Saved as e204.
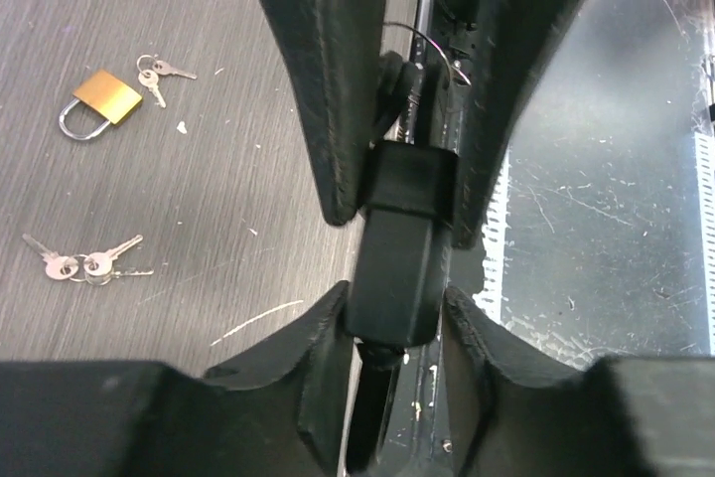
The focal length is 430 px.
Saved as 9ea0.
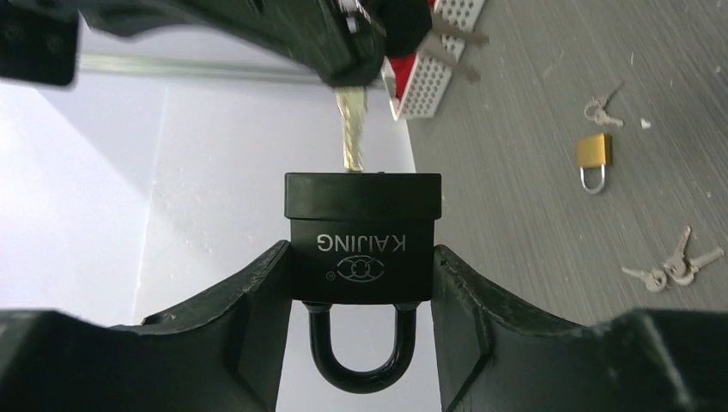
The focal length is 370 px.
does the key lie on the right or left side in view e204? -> left
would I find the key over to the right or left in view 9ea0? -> right
